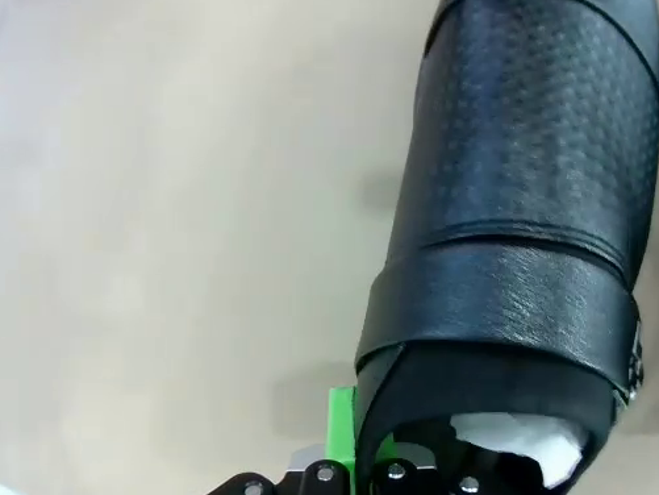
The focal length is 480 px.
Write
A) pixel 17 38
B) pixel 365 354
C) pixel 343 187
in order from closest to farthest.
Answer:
pixel 365 354 < pixel 343 187 < pixel 17 38

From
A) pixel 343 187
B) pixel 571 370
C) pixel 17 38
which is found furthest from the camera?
pixel 17 38

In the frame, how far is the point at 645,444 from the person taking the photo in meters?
0.186

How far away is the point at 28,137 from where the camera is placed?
0.225 m

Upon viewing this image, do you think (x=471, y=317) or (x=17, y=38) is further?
(x=17, y=38)

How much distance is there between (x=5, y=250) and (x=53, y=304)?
4.7 centimetres

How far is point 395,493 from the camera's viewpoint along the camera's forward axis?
3.55 inches

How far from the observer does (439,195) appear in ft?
0.352

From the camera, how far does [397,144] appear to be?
0.196 m

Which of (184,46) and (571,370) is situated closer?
(571,370)

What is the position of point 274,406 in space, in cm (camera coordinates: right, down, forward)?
(-2.6, 7.3, 21.3)

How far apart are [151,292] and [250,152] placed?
0.267 feet

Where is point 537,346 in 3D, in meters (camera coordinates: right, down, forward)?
(0.040, 0.019, 0.085)

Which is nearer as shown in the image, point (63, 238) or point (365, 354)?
point (365, 354)

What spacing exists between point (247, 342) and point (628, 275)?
162mm

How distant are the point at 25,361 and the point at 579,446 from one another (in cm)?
27.7

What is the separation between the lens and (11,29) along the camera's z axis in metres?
0.223

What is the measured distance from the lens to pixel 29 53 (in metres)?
0.222

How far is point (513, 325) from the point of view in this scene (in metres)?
0.088

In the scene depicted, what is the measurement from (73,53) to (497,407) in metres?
0.255

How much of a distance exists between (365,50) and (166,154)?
0.101 metres

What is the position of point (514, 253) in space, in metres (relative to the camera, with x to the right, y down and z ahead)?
(0.038, 0.001, 0.093)

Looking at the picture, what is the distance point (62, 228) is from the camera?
22.4 centimetres
